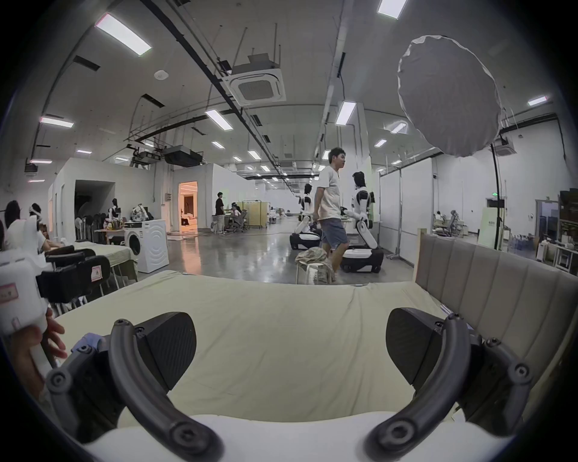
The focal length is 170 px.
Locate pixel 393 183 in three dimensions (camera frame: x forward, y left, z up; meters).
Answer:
(3.184, -2.251, 1.045)

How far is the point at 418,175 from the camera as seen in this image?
2.243 m

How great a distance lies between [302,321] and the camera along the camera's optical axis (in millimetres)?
683

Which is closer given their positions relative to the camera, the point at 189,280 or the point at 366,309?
the point at 366,309

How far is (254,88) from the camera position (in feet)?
7.935

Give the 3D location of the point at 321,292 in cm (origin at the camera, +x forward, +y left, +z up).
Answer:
(97.5, -19.6, -36.7)

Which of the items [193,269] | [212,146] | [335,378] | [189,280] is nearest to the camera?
[335,378]

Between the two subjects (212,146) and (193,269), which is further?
(212,146)

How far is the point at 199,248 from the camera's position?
13.654 feet

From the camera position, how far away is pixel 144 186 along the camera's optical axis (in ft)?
18.183

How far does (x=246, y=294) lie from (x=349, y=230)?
5024 millimetres

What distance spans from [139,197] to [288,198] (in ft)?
22.313

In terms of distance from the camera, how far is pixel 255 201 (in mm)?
7678

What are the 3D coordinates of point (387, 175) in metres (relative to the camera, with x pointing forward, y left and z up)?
(3.425, -2.285, 1.294)

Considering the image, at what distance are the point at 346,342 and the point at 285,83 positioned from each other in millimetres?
6232

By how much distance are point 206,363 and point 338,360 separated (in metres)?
0.429

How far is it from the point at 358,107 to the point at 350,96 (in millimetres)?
819

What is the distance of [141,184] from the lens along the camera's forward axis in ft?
17.719

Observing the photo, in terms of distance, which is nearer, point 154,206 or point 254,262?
point 254,262

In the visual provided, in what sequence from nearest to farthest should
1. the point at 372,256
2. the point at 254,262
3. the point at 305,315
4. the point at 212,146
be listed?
the point at 305,315 < the point at 372,256 < the point at 254,262 < the point at 212,146

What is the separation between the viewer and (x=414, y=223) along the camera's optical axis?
2.455 meters

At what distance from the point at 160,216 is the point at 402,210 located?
8556 millimetres

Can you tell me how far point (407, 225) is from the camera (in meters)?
2.708
